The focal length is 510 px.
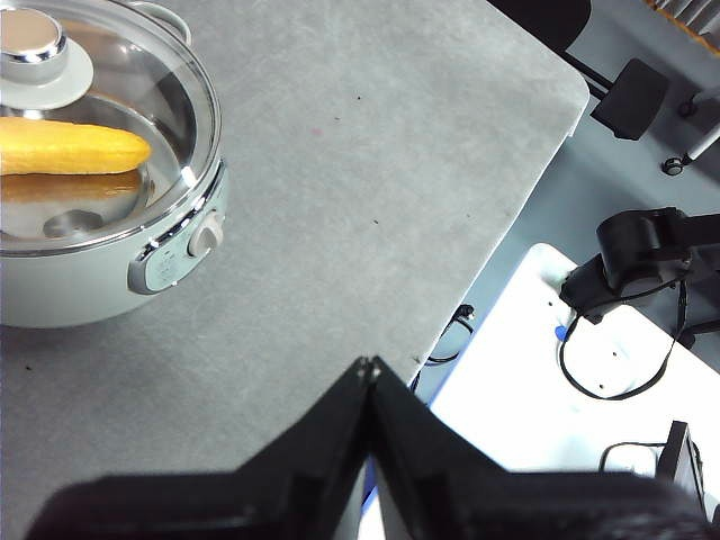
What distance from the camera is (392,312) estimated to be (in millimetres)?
523

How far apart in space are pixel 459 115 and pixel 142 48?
419 millimetres

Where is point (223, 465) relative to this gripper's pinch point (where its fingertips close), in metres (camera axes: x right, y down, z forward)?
(-0.115, 0.128, 0.274)

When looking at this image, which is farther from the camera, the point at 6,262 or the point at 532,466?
the point at 532,466

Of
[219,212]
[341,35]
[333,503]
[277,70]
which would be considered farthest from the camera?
[341,35]

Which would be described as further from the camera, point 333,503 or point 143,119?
point 143,119

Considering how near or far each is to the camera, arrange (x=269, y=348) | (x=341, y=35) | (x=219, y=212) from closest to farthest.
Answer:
1. (x=219, y=212)
2. (x=269, y=348)
3. (x=341, y=35)

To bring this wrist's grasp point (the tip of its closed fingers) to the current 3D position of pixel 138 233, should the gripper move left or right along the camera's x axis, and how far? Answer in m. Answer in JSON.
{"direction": "left", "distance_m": 0.150}

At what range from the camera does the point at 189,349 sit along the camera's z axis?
440 millimetres

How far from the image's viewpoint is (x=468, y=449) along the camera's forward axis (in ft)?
0.28

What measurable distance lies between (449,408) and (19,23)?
44.5 centimetres

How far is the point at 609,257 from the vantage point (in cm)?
53.3

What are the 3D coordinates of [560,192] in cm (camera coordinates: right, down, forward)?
(74.4, -30.1, 198.0)

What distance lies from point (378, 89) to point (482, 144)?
6.14 inches

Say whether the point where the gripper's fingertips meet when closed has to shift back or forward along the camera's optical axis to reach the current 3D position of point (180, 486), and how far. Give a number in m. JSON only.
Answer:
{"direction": "back", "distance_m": 0.077}

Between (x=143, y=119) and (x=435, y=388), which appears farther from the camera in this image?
(x=435, y=388)

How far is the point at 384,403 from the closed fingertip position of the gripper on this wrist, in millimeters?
31

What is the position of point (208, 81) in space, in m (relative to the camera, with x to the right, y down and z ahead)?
(-0.127, -0.150, 0.407)

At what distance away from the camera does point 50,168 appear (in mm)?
375

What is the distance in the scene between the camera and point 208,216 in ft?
1.28

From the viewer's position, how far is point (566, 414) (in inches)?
20.77

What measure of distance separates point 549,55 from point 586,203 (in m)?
1.29

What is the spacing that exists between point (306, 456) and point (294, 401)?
0.38 metres

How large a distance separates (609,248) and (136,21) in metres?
0.49

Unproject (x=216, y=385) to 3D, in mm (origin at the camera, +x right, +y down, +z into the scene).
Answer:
(-129, 97, 434)

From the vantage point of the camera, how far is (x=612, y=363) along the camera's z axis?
572 mm

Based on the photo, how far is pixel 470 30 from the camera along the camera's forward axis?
0.80m
